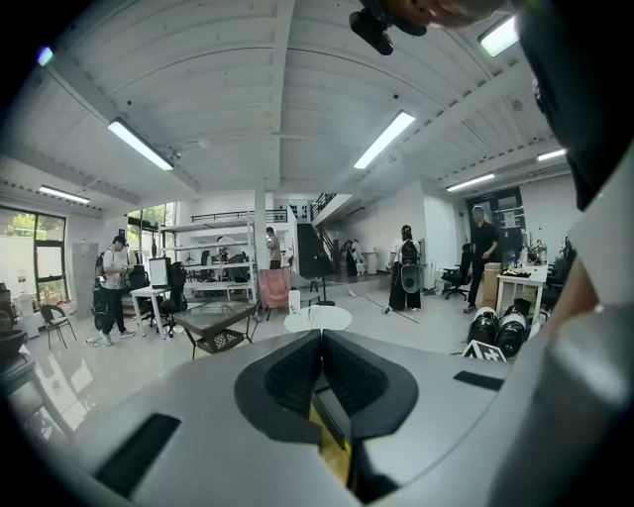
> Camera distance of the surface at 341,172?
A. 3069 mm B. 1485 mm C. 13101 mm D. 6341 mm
A
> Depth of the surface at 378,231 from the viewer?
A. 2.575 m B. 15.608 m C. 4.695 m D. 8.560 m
C
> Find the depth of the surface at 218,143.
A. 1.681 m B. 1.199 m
A
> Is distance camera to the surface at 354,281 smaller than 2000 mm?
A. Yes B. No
B
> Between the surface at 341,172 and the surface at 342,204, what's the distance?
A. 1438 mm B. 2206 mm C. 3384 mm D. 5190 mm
A
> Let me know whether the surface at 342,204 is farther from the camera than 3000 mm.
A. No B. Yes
B
